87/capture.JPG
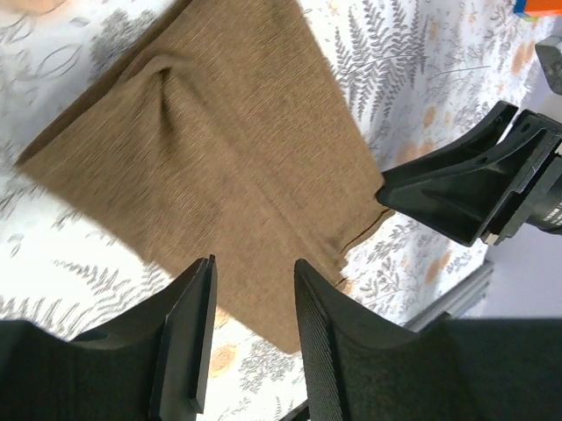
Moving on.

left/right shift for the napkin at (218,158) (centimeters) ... left: 2
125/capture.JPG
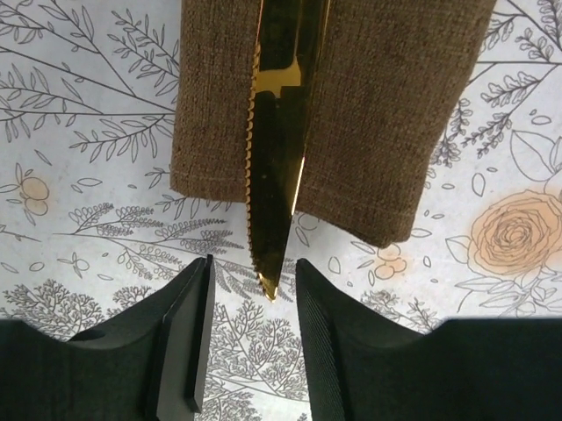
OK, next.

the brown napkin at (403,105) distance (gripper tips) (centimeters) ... 8
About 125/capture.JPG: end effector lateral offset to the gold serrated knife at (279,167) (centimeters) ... right: 1
